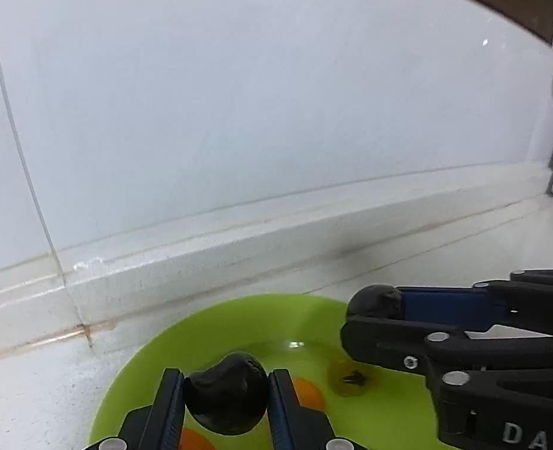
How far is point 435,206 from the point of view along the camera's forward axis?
35.5cm

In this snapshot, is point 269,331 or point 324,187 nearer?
point 269,331

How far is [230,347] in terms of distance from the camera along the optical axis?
21.2 cm

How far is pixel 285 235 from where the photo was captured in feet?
0.911

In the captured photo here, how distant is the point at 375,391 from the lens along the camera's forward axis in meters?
0.199

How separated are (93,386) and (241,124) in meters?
0.193

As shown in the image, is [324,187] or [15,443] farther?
[324,187]

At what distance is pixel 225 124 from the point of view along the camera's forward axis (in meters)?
0.222

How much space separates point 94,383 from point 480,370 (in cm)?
21.4

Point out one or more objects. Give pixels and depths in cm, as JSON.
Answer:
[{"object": "glossy black fruit", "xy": [228, 402], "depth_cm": 9.5}]

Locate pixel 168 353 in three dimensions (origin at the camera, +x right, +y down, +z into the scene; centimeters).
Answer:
(-6.3, 7.5, 19.9)

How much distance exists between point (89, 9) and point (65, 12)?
1.2cm

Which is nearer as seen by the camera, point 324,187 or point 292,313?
point 292,313

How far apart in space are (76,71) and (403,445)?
0.893 ft

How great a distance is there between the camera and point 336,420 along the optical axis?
184 mm

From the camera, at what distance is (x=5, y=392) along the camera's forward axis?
17.4 centimetres

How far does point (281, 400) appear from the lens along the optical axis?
93 millimetres

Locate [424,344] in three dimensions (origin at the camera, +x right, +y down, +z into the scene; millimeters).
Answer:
(49, 36, 105)
